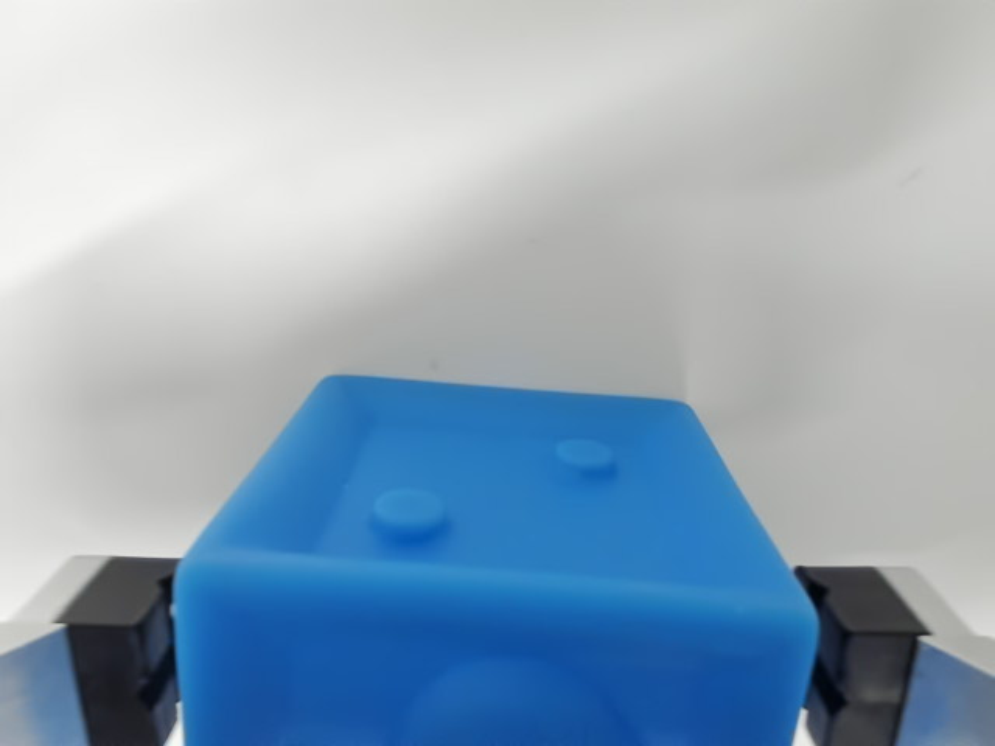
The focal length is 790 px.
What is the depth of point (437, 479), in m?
0.087
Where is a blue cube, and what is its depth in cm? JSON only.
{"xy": [446, 566], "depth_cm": 7.1}
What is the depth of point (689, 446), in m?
0.099
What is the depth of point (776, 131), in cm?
10.3
